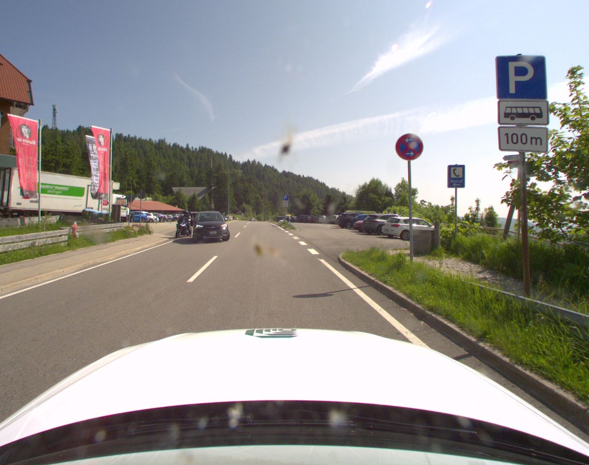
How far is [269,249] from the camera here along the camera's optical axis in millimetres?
12468

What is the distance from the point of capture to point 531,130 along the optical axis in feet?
13.7

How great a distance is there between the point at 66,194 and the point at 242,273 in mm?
20269

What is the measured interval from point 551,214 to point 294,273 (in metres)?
5.97

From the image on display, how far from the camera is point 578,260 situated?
21.3 feet

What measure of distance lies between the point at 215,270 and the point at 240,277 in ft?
3.91

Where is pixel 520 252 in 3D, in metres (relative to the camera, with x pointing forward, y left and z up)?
(8.04, -5.27, -0.44)

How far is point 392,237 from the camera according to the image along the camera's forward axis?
2107cm

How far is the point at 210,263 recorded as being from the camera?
30.4 ft

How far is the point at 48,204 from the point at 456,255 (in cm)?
2427

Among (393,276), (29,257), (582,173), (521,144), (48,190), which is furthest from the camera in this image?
(48,190)

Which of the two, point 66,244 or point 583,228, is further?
point 66,244

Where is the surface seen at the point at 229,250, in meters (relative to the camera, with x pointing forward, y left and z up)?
(12.29, 2.62, -0.69)

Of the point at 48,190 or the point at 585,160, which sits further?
the point at 48,190

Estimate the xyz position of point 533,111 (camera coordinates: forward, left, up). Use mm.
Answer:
(4194, -2998, 1533)

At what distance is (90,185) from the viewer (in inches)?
877

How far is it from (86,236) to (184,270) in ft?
26.2

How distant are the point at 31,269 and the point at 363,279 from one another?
336 inches

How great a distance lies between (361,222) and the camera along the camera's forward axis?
26.1m

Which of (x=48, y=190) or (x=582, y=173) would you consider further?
(x=48, y=190)

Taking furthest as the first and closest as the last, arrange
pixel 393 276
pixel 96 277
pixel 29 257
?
pixel 29 257 > pixel 96 277 > pixel 393 276

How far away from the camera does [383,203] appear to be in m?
58.6

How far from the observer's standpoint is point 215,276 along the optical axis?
7.46 metres
